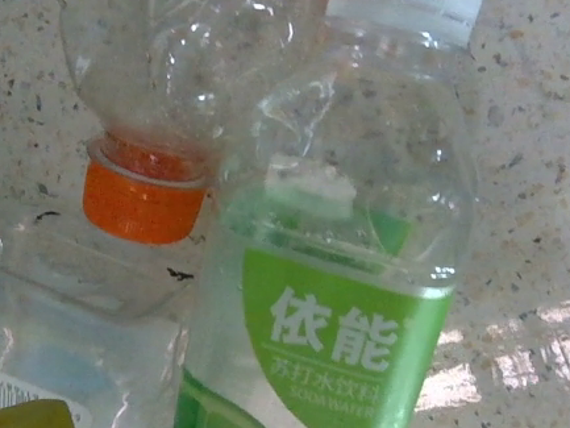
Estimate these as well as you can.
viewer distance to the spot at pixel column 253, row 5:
0.097 m
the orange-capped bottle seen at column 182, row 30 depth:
0.101 m
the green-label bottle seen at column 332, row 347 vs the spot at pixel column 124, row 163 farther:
The spot at pixel column 124, row 163
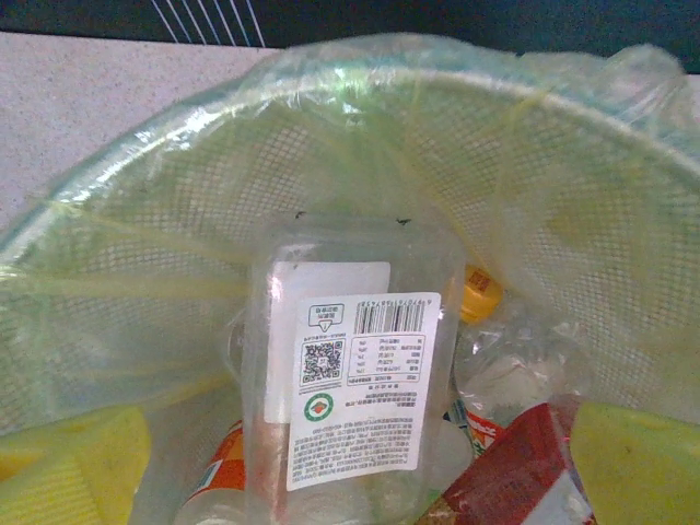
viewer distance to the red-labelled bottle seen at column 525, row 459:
0.150 m
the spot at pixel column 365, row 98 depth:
0.134 m
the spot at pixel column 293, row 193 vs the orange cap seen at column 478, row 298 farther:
The orange cap seen at column 478, row 298
